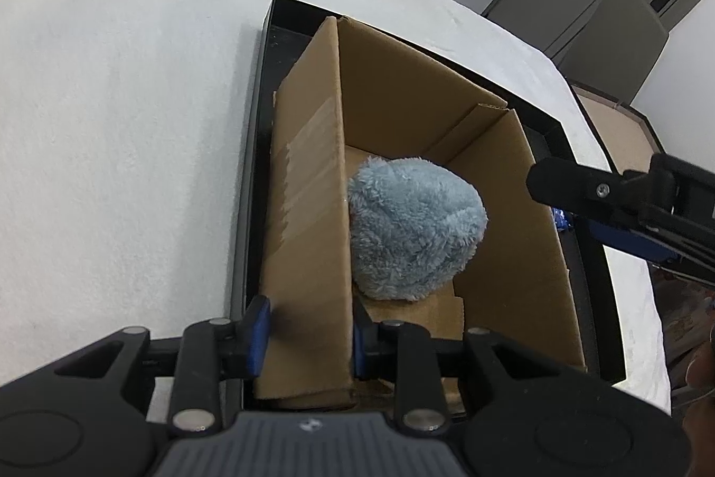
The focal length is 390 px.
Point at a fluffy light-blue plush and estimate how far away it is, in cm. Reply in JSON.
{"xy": [412, 229], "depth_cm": 18.7}
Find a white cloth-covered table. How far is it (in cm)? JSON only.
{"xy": [50, 97], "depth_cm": 21.4}
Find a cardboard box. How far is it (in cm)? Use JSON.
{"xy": [309, 197], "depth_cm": 15.9}
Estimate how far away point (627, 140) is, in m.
0.712
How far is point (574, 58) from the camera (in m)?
0.728
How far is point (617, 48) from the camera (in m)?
0.717
